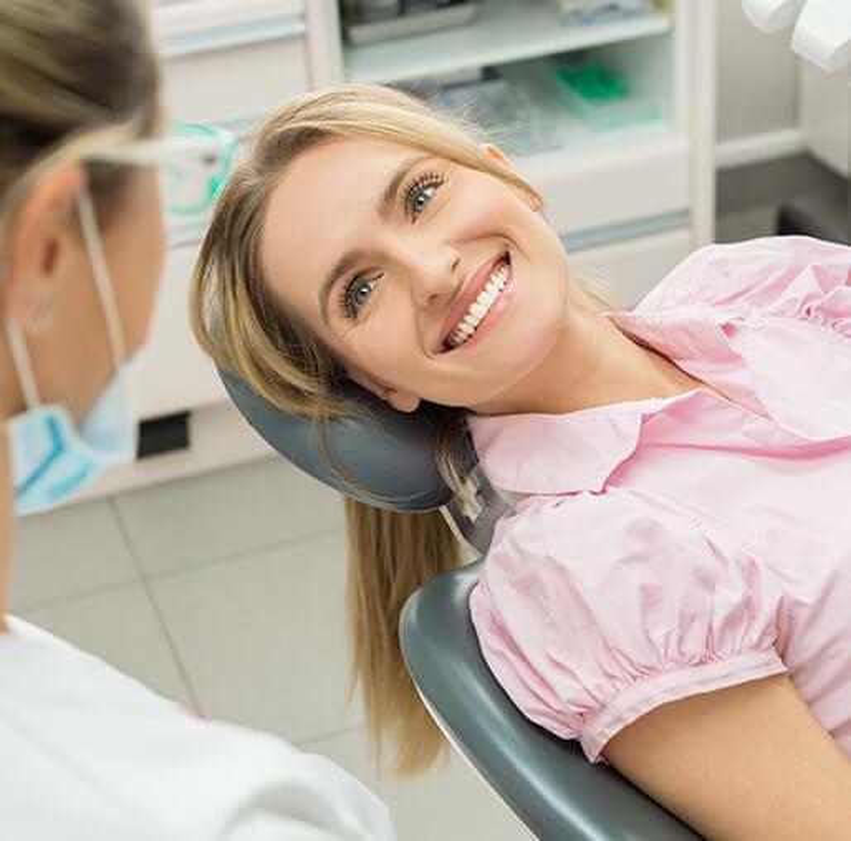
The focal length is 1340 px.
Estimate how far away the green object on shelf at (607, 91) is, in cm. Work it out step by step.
Edges: (555, 68), (659, 117)
Physical size ≈ 25.5 cm
Size in pixels = √((659 − 555)² + (117 − 68)²) = 115 px
Depth = focal length × physical size / size in pixels = 1340 × 25.5 / 115 = 297.1 cm
